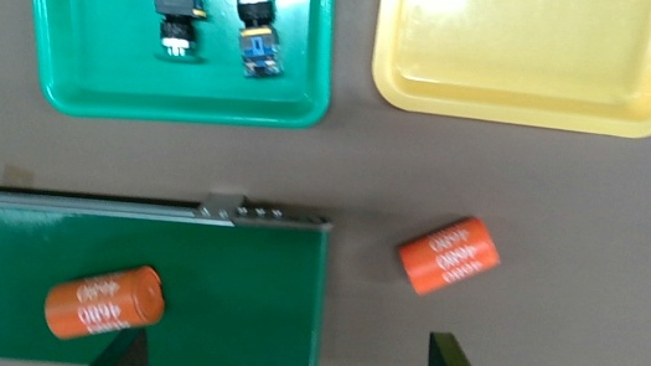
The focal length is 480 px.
open gripper how much for the orange printed cylinder seen at (449, 256)? Roughly is fine. Reply in plain English.
Answer: roughly 49mm
Give me the range from the camera to the orange printed cylinder seen at (449, 256). Roughly is fine. Reply in plain English.
Answer: It's roughly 433mm from the lens.
How much does the orange printed cylinder seen at (449, 256) measure along its longest side? Roughly is fine. Reply in plain English.
Answer: around 84mm
